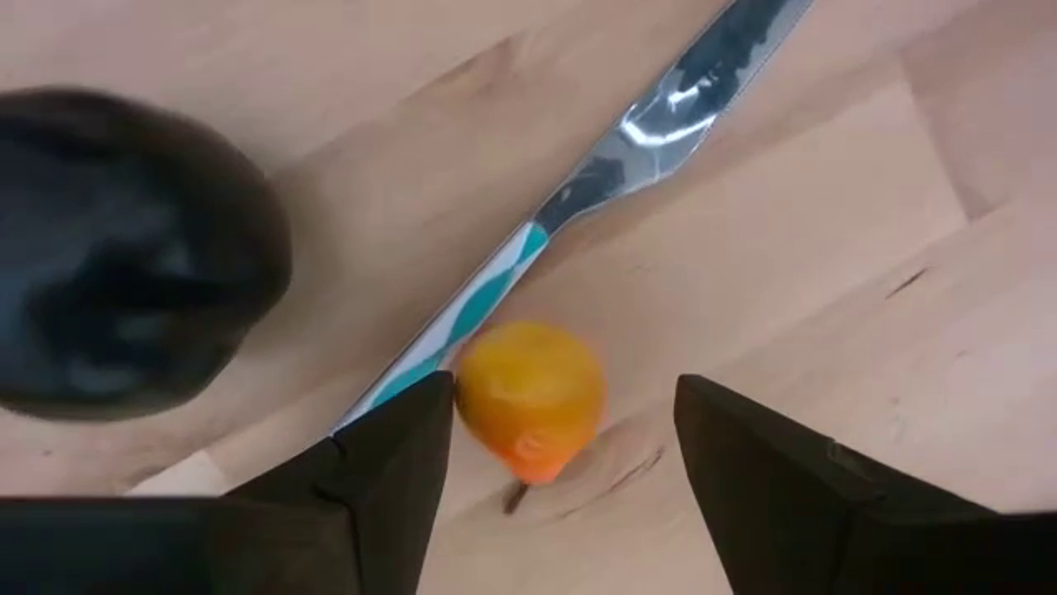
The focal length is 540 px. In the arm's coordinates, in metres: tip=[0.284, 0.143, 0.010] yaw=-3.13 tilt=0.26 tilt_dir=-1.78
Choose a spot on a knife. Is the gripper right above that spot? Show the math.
Knife: pixel (568, 209)
Going straight down, the gripper lands at: (578, 394)
Error right in the picture ~ 0.000 m
Error up in the picture ~ 0.038 m
Picture right, in the arm's axes = (cos(yaw), sin(yaw)) = (cos(-3.13), sin(-3.13)) = (-1.000, -0.012)
Picture up, in the arm's axes = (-sin(yaw), cos(yaw)) = (0.012, -1.000)
Move = error right * picture right + error up * picture up = 0.000 * (-1.000, -0.012) + 0.038 * (0.012, -1.000) = (0.000, -0.038) m
Target = tip + move = (0.284, 0.143) + (0.000, -0.038) = (0.284, 0.105) m
Distance to move = sqrt(0.000**2 + (-0.038)**2) = 0.038 m
Lined up (within 0.02 m)? 0.038 >= 0.02, so no
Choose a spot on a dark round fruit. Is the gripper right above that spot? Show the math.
Dark round fruit: pixel (123, 248)
Going straight down, the gripper lands at: (578, 394)
Error right in the picture ~ -0.072 m
Error up in the picture ~ 0.030 m
Picture right, in the arm's axes = (cos(yaw), sin(yaw)) = (cos(-3.13), sin(-3.13)) = (-1.000, -0.012)
Picture up, in the arm's axes = (-sin(yaw), cos(yaw)) = (0.012, -1.000)
Move = error right * picture right + error up * picture up = -0.072 * (-1.000, -0.012) + 0.030 * (0.012, -1.000) = (0.072, -0.029) m
Target = tip + move = (0.284, 0.143) + (0.072, -0.029) = (0.356, 0.114) m
Distance to move = sqrt(0.072**2 + (-0.029)**2) = 0.078 m
Lined up (within 0.02 m)? 0.078 >= 0.02, so no
